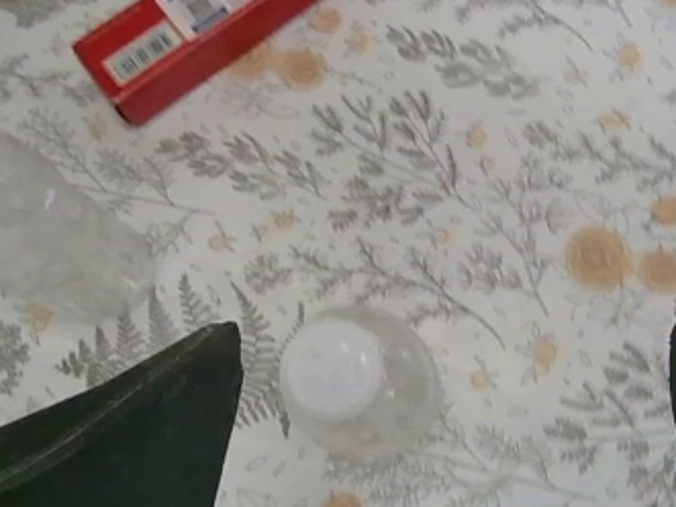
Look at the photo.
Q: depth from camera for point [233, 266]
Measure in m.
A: 0.496
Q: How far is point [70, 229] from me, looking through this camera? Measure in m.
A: 0.381
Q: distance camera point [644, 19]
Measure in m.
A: 0.506
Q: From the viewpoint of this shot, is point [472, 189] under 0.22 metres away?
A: no
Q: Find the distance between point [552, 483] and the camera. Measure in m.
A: 0.446
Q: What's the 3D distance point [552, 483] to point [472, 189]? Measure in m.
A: 0.181
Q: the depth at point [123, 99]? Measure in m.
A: 0.488
